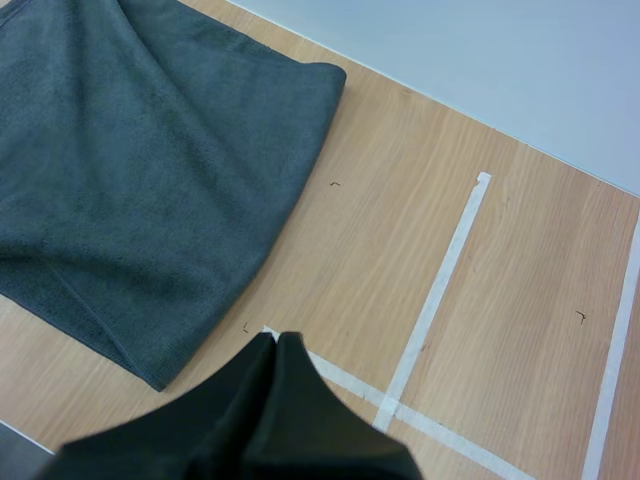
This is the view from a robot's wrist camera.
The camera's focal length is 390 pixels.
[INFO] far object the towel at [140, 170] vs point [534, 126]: Point [534, 126]
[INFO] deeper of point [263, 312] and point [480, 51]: Point [480, 51]
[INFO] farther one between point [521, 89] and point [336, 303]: Point [521, 89]
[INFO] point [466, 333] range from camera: 34 centimeters
